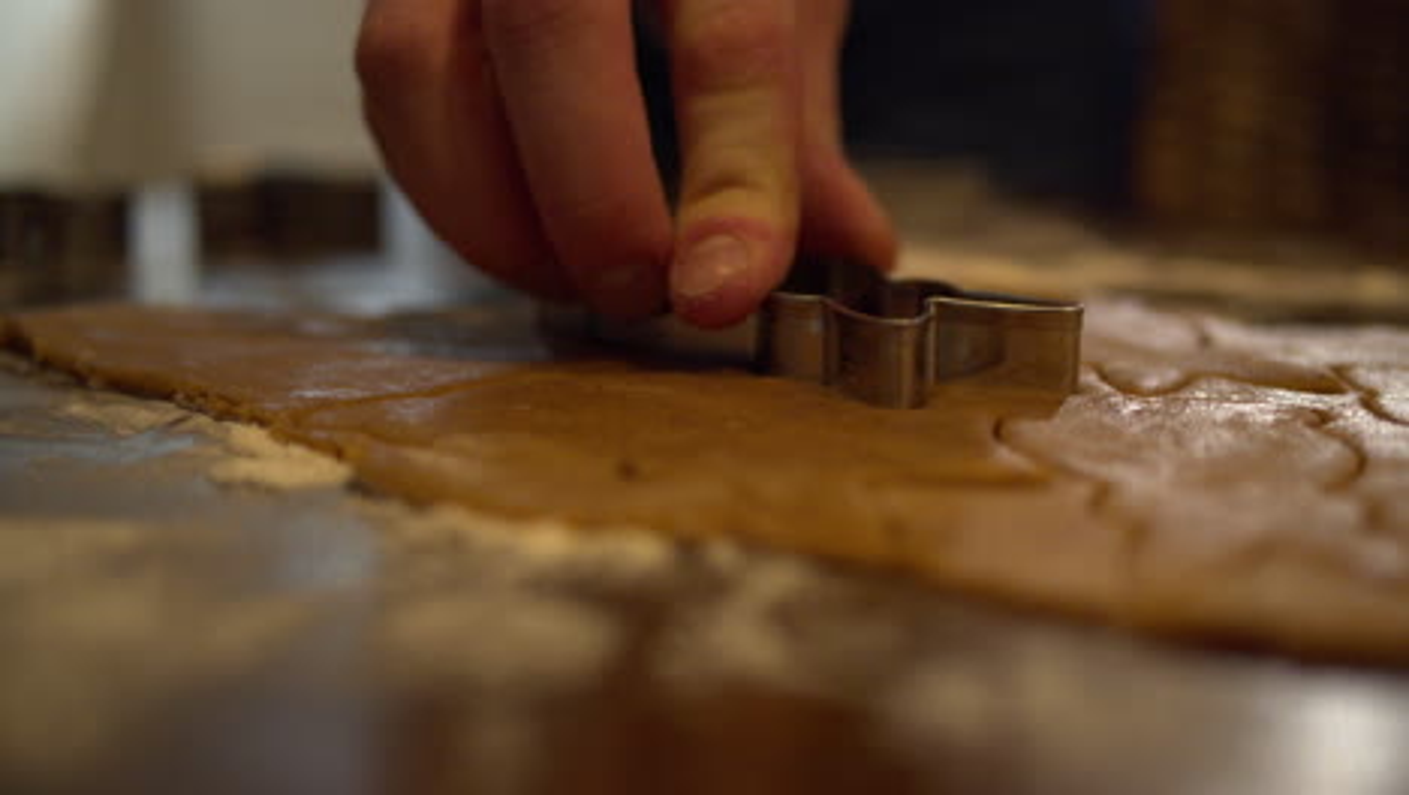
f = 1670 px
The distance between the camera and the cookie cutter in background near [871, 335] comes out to 22.9cm.
